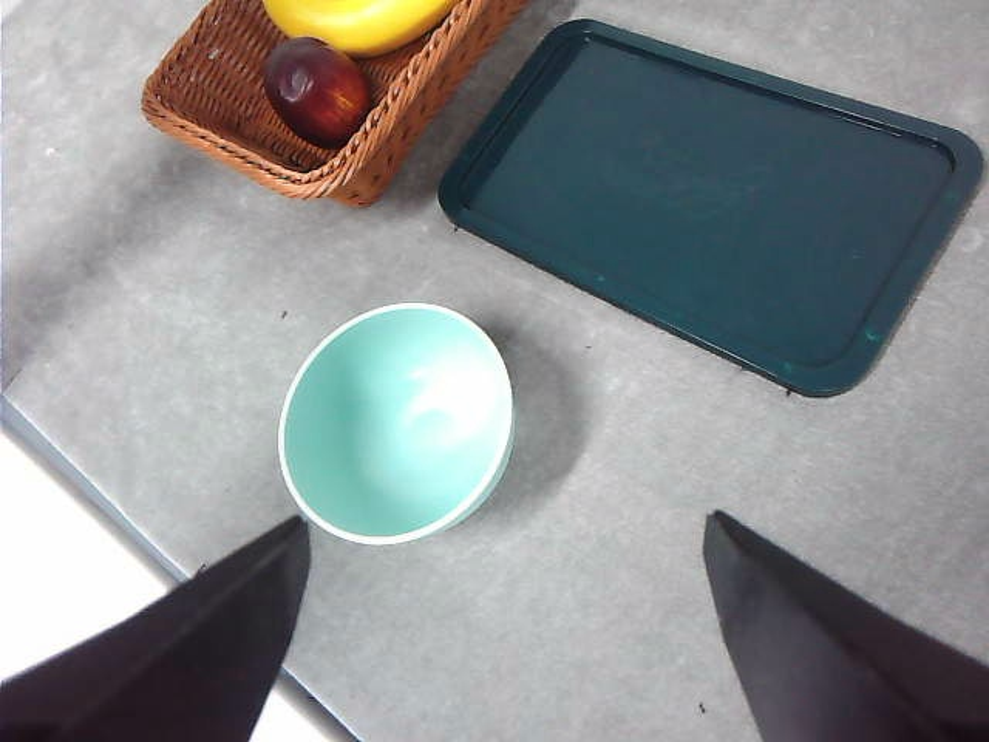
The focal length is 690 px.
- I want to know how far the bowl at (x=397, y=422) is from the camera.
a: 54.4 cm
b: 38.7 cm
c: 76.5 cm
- b
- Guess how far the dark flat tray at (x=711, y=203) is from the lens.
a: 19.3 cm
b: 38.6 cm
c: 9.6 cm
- b
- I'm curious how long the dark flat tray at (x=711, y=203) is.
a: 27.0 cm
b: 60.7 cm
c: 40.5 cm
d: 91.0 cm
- a
